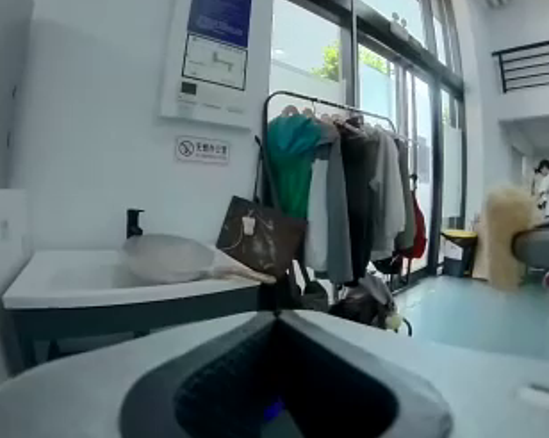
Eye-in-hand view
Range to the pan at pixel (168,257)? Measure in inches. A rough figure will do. Its depth is about 39 inches.
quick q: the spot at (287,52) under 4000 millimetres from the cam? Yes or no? Yes.
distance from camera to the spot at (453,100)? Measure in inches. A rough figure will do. I'd estimate 125 inches.
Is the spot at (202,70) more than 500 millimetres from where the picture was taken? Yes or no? Yes.
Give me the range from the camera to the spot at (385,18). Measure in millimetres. I'd say 2071 millimetres.
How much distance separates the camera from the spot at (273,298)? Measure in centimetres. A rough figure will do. I'd say 114 centimetres.
